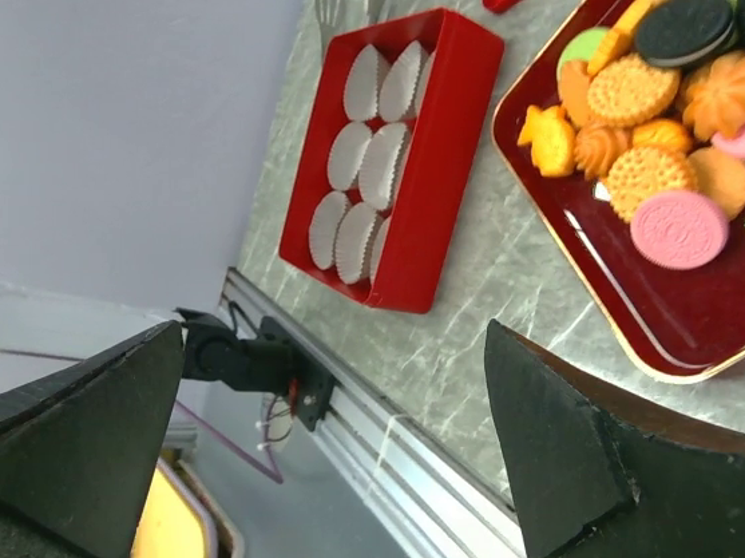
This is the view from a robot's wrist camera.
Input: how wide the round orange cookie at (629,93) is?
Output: Roughly 0.045 metres.
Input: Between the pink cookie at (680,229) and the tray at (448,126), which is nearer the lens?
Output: Going with the pink cookie.
